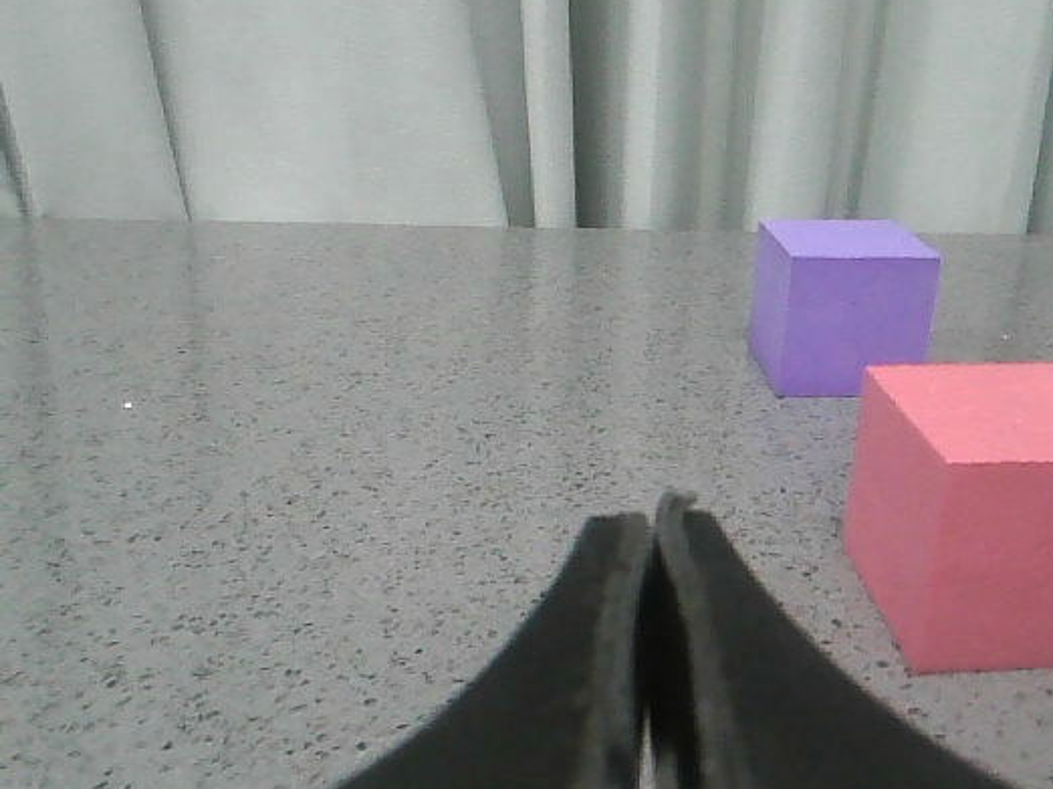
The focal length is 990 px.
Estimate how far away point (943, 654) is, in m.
0.246
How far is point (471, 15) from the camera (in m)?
0.594
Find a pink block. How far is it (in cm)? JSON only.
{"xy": [1011, 499], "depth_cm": 23.2}
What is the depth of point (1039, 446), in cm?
23.7
